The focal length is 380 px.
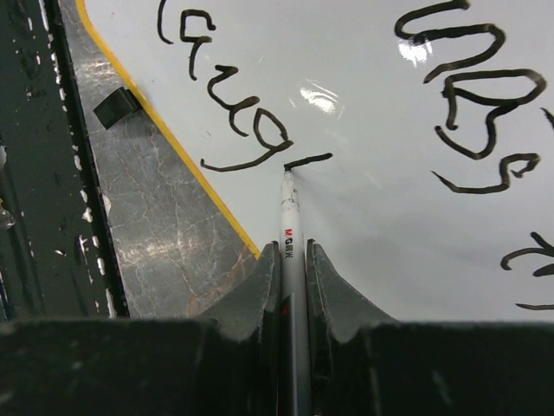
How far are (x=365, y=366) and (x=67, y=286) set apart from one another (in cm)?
25.5

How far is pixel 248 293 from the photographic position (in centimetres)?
9.3

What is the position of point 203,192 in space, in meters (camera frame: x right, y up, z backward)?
(-0.047, 0.010, -0.248)

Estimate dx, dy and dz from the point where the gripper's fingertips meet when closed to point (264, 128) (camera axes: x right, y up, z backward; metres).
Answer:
(-0.014, 0.056, -0.036)

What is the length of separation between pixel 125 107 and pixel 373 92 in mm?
133

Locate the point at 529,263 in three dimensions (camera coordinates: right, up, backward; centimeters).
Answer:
(10.7, -2.3, -15.1)

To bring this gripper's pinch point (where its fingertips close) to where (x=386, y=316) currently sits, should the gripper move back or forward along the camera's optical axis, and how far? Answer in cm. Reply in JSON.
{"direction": "back", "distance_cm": 7.3}

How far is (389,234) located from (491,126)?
0.07m

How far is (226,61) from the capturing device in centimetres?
17.8

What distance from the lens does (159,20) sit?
185 mm

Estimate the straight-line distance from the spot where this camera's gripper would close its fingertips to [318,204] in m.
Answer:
0.05

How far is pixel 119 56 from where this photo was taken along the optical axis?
0.687 feet

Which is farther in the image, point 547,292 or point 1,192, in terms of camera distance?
point 1,192

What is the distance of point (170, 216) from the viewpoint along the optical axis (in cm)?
24.8

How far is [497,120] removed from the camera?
0.433 feet

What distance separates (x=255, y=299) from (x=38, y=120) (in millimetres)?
212

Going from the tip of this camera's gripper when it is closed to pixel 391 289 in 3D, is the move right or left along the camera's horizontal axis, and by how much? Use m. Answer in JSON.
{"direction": "right", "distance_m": 0.053}

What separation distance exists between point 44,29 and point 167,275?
0.17 metres

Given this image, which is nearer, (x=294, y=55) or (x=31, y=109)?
(x=294, y=55)

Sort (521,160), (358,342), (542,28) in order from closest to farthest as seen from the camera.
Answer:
(358,342) → (542,28) → (521,160)

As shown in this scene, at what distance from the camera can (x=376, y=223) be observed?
0.18m

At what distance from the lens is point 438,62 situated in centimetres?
13.3

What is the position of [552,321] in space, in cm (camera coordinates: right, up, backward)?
(12.3, -5.0, -15.7)

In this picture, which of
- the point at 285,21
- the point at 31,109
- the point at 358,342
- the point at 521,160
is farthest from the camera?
the point at 31,109

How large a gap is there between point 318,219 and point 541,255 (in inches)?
3.97

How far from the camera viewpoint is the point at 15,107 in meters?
0.23

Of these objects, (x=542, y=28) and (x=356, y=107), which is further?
(x=356, y=107)
